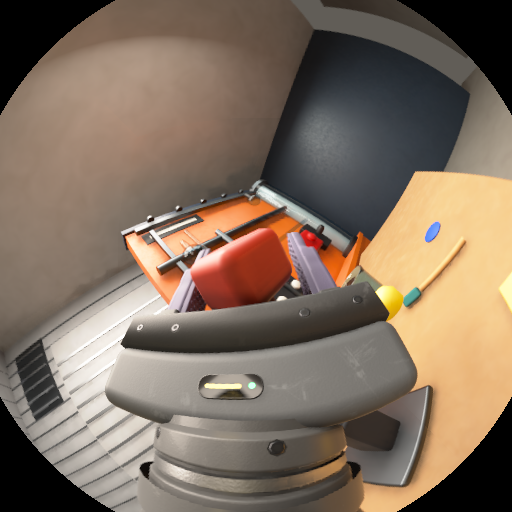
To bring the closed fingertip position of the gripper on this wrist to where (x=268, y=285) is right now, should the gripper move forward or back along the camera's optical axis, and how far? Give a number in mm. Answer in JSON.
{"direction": "back", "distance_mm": 69}

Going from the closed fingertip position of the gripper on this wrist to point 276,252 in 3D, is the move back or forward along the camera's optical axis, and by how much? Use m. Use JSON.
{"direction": "back", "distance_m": 0.060}

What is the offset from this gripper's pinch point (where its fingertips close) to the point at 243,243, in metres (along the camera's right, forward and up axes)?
(-0.001, -0.070, 0.001)

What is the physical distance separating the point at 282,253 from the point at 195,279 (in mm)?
51

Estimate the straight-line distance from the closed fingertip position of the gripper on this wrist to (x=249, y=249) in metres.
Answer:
0.072

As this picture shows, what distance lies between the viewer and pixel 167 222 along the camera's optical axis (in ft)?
4.541

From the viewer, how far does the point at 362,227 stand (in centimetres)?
270.2

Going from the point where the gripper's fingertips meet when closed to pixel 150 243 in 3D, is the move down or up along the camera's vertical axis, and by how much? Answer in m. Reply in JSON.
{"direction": "up", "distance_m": 0.094}

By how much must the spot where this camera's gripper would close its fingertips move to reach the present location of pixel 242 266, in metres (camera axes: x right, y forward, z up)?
(-0.001, -0.077, -0.009)

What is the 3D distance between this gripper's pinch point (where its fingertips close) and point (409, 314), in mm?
383

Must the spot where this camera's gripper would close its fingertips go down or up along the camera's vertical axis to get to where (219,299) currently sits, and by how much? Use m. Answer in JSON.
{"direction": "down", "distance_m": 0.027}

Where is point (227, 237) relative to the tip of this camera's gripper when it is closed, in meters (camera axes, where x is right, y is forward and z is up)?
(-0.222, 1.232, 0.143)

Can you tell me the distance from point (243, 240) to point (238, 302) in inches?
1.15

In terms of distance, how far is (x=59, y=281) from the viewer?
1129 mm

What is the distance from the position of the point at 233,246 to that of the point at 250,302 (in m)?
0.026

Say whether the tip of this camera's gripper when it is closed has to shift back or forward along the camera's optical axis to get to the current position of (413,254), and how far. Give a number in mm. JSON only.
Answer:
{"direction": "forward", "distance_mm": 236}

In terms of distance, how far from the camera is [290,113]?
2471 mm

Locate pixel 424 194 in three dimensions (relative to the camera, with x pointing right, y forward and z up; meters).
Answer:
(0.703, 0.460, 0.257)

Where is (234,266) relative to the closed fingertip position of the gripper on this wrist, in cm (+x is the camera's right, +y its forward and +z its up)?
(-0.4, -7.9, -0.9)

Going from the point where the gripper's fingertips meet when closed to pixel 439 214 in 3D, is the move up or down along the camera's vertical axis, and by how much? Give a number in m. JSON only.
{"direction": "up", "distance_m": 0.117}
